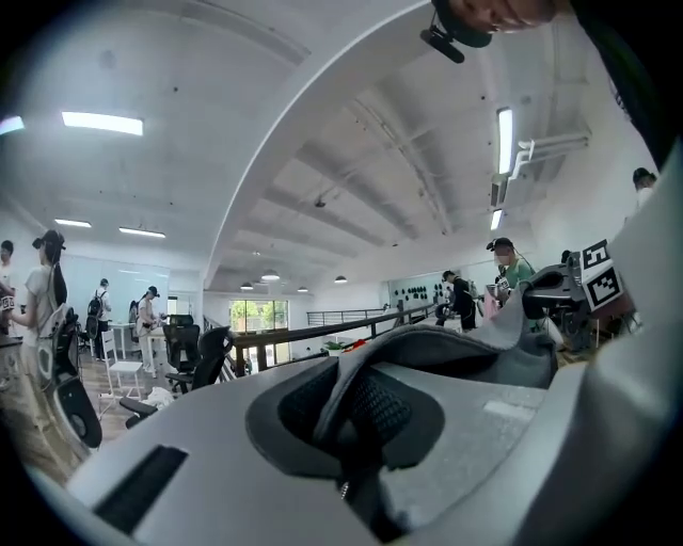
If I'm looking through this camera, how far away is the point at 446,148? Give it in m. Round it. 1.9 metres
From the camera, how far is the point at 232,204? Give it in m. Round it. 1.3 metres
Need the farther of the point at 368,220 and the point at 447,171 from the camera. The point at 368,220
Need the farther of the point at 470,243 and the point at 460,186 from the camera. The point at 470,243
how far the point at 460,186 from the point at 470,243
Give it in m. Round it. 2.5 metres
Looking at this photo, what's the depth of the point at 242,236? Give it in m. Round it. 4.4 metres
